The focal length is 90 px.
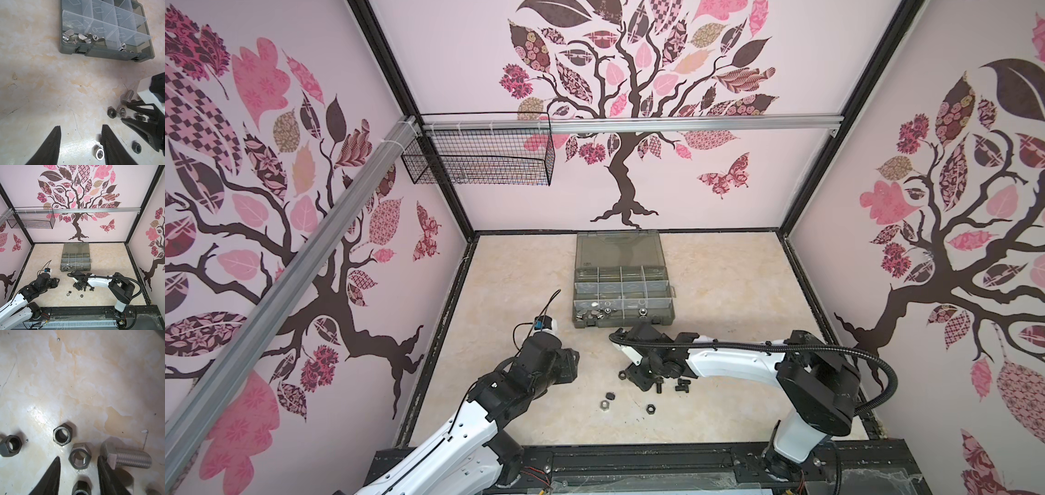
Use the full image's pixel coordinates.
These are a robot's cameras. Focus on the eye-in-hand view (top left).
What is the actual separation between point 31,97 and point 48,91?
0.111ft

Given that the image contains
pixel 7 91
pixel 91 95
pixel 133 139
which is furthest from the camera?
pixel 133 139

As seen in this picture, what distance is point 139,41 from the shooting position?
0.316 m

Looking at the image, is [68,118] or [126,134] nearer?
[68,118]

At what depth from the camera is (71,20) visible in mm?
206

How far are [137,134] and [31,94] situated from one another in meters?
0.297

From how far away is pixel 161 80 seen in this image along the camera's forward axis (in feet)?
0.425

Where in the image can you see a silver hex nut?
(123, 45)

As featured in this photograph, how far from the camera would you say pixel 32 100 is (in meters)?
0.188

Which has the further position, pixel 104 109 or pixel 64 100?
pixel 104 109

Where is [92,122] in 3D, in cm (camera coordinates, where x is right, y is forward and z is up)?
(2.4, 22.8, -9.0)

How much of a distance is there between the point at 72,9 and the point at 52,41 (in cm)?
11.1

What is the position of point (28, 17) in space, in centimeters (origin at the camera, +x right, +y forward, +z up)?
(-13.1, 21.3, 14.8)

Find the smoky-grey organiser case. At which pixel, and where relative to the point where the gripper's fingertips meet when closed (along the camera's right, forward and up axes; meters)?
[104,53], offset (0.059, 0.140, 0.118)

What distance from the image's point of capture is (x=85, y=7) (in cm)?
24.7

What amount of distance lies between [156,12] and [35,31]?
0.596 meters

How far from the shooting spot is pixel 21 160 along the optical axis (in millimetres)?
166

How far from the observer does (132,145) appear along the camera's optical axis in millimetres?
261

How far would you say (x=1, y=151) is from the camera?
158 millimetres
